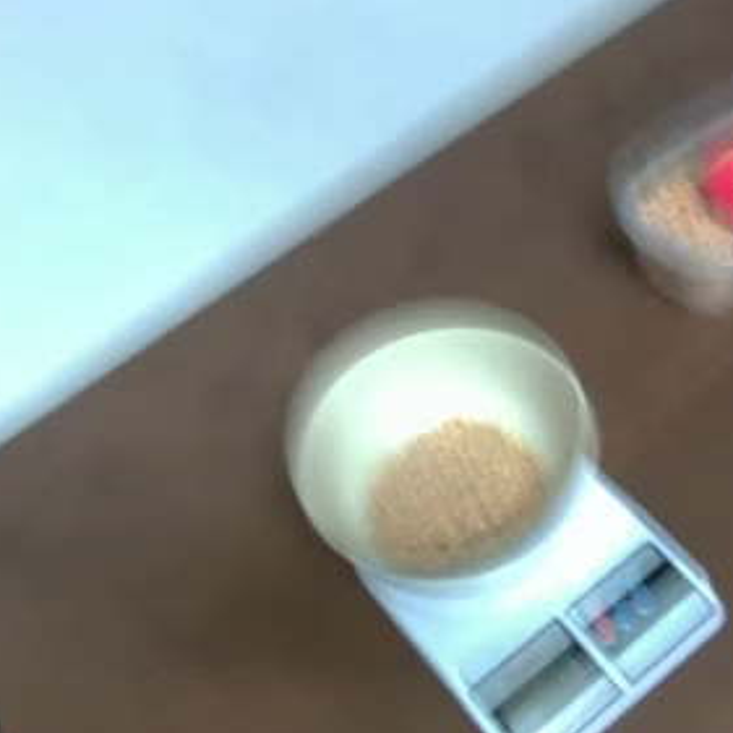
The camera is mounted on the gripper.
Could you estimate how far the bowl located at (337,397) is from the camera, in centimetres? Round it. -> I'd say 51 cm.
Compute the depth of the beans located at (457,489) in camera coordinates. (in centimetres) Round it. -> It's roughly 52 cm from the lens.
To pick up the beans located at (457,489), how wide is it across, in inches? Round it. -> Approximately 5 in.
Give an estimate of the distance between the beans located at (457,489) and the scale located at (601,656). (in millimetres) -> ~129 mm
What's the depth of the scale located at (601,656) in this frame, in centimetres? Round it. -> About 48 cm.
